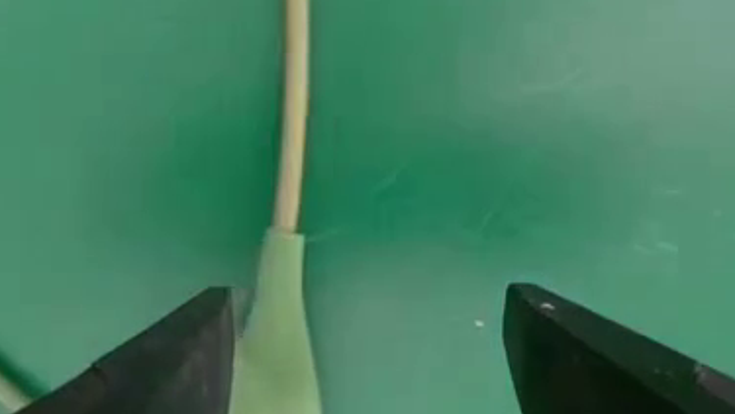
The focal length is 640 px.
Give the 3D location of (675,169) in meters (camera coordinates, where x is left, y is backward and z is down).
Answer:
(-0.067, -0.147, -0.008)

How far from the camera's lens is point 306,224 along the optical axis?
0.143 meters

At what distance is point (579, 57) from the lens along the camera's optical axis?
140mm

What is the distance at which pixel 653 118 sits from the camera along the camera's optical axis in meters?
0.144

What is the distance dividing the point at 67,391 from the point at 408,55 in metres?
0.097

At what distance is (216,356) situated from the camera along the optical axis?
0.310 feet

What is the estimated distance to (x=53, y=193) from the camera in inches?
5.42

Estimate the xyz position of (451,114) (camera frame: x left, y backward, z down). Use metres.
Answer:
(-0.018, -0.140, -0.020)

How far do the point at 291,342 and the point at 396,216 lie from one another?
3.7cm

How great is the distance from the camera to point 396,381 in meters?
0.154

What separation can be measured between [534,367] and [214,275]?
0.252 ft

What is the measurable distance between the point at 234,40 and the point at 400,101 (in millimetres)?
38

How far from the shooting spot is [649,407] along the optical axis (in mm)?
72

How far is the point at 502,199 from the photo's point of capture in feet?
0.477

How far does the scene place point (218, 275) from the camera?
144mm

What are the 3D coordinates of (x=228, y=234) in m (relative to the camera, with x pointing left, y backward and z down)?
(0.032, -0.142, 0.006)

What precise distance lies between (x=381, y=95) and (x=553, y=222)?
4.8 centimetres

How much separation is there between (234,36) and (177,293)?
2.35 inches
